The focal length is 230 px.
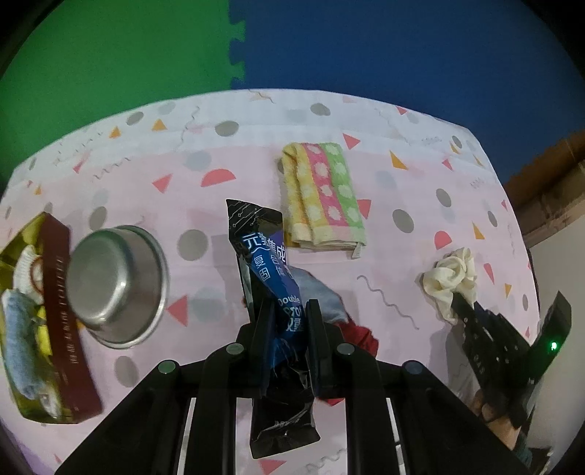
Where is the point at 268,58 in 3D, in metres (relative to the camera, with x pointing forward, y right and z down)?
(0.251, -0.034, -0.286)

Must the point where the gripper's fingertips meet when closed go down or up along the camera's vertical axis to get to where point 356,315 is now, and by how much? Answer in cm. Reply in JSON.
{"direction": "down", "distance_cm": 2.8}

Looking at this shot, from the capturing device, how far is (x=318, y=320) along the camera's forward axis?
0.097 m

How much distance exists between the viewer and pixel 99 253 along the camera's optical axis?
5.68 inches

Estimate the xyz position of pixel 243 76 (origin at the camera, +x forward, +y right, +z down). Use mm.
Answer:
(278, -77, -272)

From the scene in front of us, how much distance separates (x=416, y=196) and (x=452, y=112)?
0.309m

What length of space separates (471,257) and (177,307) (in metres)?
0.318

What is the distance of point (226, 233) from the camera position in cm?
20.9

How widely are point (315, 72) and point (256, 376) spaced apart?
0.392m

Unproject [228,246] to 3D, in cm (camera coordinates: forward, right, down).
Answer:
(20.5, -5.9, -0.1)

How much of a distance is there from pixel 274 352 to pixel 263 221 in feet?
0.269

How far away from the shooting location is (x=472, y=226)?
0.263 metres

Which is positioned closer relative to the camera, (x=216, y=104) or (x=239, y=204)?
(x=239, y=204)

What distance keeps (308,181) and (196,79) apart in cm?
26.6

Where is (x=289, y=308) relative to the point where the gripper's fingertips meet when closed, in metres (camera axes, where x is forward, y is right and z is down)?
(-0.018, -0.001, -0.003)

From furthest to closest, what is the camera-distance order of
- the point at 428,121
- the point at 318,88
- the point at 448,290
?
the point at 428,121
the point at 318,88
the point at 448,290

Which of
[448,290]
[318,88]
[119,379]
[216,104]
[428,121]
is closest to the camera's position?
[119,379]

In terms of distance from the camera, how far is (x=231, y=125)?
258 mm

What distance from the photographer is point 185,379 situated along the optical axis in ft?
0.206

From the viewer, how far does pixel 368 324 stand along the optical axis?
7.75 inches

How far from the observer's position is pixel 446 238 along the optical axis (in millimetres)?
245

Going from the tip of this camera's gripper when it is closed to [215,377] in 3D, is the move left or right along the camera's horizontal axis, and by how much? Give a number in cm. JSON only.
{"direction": "left", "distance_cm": 2.3}

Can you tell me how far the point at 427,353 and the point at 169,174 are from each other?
1.156 feet

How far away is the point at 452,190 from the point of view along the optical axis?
0.280 meters

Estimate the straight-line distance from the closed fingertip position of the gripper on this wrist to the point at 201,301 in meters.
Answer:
0.097

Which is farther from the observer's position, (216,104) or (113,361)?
(216,104)

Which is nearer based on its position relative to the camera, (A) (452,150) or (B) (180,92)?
(B) (180,92)
